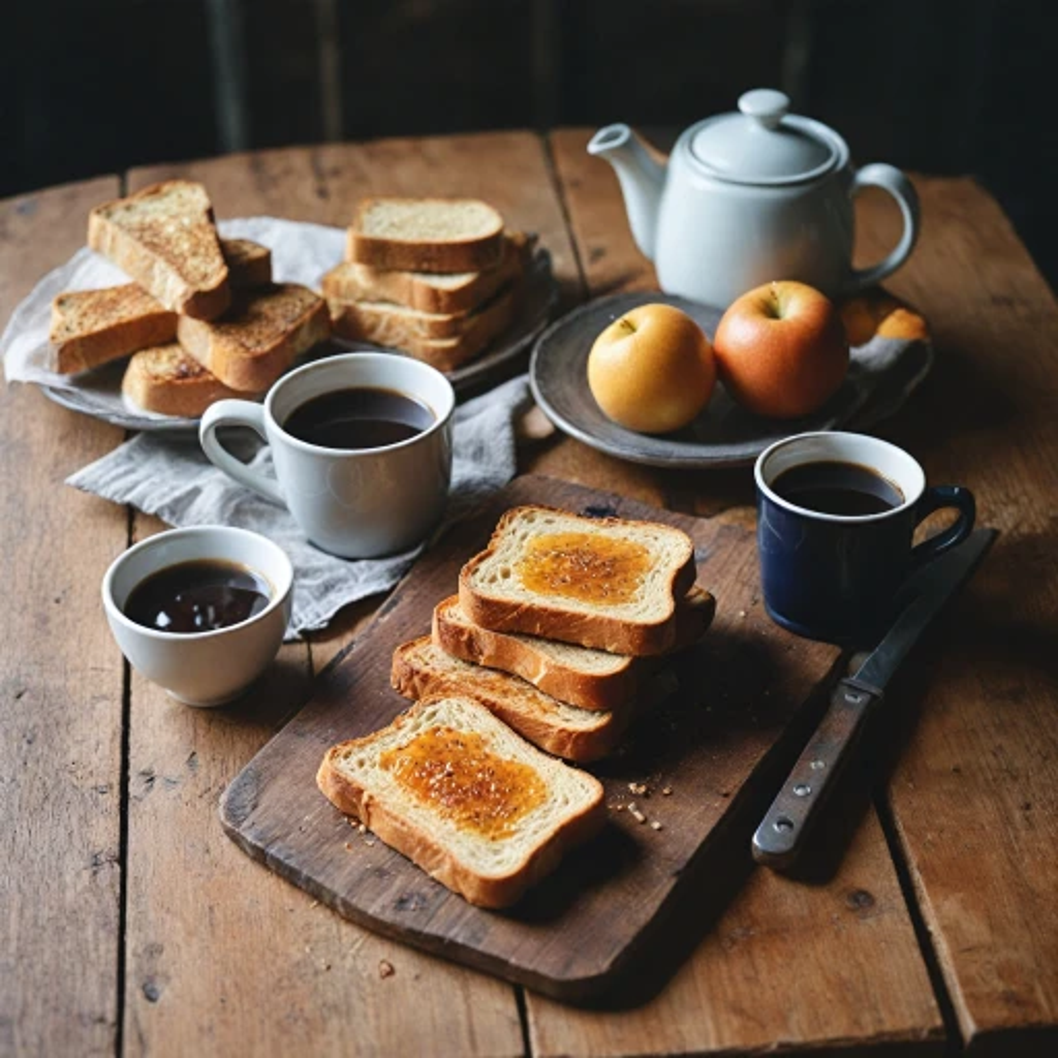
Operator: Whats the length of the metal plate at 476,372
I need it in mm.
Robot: roughly 264 millimetres
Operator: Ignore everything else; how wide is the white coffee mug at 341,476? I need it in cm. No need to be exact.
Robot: roughly 12 centimetres
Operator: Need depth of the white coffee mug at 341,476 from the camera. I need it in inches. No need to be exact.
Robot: roughly 39 inches
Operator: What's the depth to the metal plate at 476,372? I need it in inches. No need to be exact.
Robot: roughly 45 inches
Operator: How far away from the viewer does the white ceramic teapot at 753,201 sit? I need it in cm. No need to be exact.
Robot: roughly 112 centimetres
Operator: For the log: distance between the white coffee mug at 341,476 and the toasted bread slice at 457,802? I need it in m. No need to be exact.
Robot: roughly 0.20 metres
